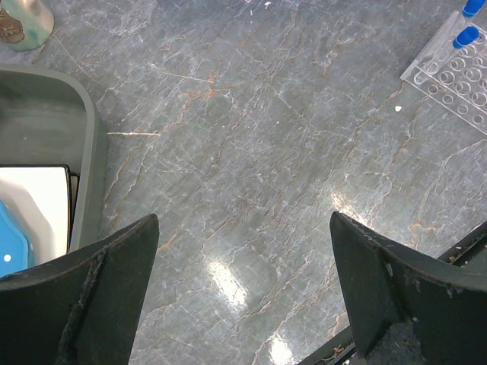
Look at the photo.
How far are you from the blue cap located at [469, 34]? Measure from the fingertips. Give it in inches. No need to be exact. around 10 inches
What lateral offset separates the grey tray located at [51, 125] from the gripper's fingertips, in inches? No need to be exact. left: 9 inches
How much further along its pointing direction must the tool tip go to reach the level of the grey tray located at [51, 125], in inches? No need to be exact. around 8 inches
